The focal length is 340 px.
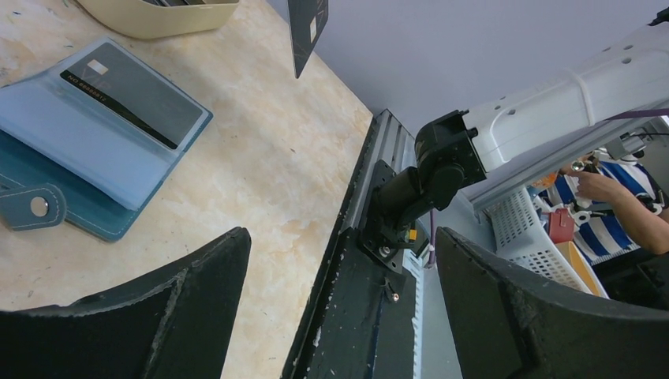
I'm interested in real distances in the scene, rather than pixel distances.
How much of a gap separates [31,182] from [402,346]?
0.32 m

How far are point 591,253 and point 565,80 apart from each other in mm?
1451

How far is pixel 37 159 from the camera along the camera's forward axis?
19.2 centimetres

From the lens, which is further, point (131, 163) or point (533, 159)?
point (533, 159)

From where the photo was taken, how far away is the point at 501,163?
1.196 feet

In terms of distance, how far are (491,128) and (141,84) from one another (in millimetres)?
326

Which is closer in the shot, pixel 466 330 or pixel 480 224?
pixel 466 330

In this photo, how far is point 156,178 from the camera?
0.774 ft

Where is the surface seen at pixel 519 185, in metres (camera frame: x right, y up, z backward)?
(0.385, 0.008, -0.727)

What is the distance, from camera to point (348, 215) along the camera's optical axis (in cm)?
40.8

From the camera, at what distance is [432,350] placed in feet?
1.23

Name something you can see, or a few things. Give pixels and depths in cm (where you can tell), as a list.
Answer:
- holder (87, 150): 20.6 cm
- tan oval tray (158, 12)

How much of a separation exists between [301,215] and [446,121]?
202 mm

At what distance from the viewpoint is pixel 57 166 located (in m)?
0.20

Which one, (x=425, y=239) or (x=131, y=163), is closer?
(x=131, y=163)

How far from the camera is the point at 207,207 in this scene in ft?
0.89

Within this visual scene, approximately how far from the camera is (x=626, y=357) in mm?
52

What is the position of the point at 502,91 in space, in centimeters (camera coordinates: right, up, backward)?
(31.5, 18.9, -65.7)
